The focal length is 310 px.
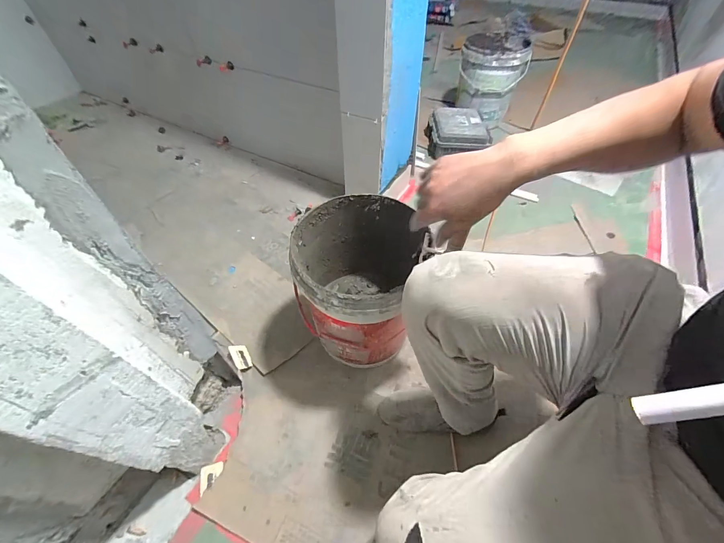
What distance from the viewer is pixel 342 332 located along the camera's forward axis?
702 mm

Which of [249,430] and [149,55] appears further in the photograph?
[149,55]

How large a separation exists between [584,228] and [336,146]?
41.32 inches

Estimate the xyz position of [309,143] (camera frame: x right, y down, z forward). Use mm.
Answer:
(-225, -545, 1339)

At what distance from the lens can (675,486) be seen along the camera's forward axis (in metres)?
0.381

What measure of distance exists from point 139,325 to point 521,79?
204.4cm

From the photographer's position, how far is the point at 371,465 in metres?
0.721

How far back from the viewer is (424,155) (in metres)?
1.571

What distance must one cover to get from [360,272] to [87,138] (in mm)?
1834

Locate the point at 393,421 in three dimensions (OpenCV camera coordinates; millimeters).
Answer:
(77, 363, 761)

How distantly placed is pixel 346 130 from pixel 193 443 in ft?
3.543

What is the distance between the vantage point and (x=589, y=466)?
40.4 centimetres

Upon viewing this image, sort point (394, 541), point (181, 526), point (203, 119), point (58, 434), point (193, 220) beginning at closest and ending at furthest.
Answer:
point (58, 434), point (394, 541), point (181, 526), point (193, 220), point (203, 119)

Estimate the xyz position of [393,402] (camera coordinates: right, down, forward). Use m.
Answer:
(0.076, 0.319, 0.766)

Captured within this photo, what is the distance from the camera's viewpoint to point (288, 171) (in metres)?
1.495

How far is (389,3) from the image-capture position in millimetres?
787

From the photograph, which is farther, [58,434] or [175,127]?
[175,127]

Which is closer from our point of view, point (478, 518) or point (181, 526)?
point (478, 518)

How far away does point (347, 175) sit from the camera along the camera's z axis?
136.1 centimetres

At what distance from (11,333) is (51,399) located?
108mm

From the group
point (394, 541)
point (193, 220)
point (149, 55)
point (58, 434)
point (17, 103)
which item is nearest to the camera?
point (17, 103)

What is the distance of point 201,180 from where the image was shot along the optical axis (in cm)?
141.4

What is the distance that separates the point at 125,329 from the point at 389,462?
602 millimetres
